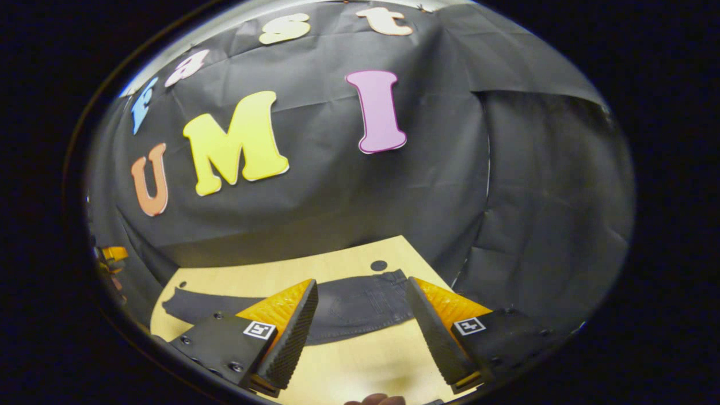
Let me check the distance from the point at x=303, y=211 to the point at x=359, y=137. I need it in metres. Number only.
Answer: 0.298
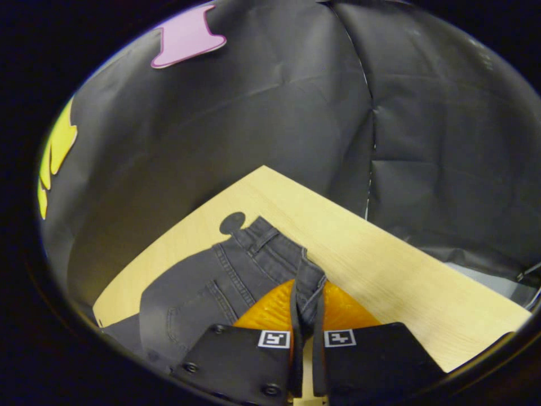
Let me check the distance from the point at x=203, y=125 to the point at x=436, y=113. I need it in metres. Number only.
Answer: 0.634
